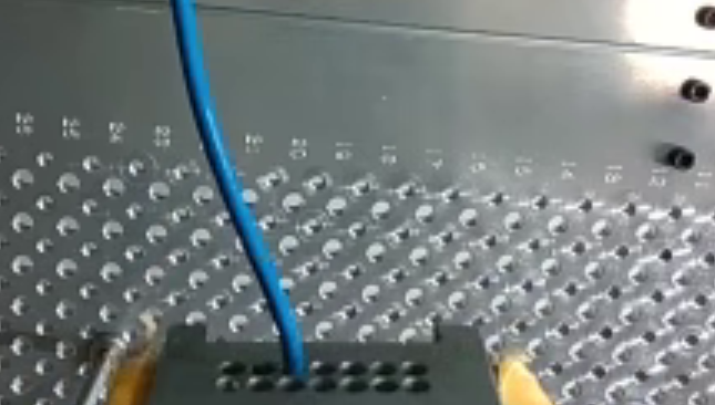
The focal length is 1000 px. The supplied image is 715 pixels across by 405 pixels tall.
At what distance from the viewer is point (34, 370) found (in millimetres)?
460

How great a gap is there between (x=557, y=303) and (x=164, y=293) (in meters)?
0.181

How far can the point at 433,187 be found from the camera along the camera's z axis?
0.448 meters

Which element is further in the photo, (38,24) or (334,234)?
(334,234)

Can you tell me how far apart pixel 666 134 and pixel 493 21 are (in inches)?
3.63

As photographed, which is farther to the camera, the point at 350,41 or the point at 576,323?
the point at 576,323

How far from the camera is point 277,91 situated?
1.421 feet

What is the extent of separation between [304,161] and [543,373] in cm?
15.3

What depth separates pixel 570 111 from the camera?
1.453 feet

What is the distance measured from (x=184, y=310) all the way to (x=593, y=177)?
0.194 meters

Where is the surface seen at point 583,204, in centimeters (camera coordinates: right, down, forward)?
(10.1, 0.1, 45.7)

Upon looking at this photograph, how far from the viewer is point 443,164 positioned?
0.446 metres

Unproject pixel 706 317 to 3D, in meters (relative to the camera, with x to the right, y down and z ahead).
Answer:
(0.161, 0.053, 0.471)

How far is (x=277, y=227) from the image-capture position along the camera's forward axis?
0.450 m

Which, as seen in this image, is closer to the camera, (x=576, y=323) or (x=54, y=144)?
(x=54, y=144)

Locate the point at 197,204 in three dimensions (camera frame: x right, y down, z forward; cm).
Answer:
(-7.1, 0.1, 44.4)

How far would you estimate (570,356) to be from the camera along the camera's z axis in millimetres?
473

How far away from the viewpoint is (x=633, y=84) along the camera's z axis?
1.447 ft

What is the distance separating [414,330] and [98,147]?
166 mm

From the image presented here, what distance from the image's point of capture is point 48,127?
0.432 metres

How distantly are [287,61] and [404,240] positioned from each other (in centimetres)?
9.6
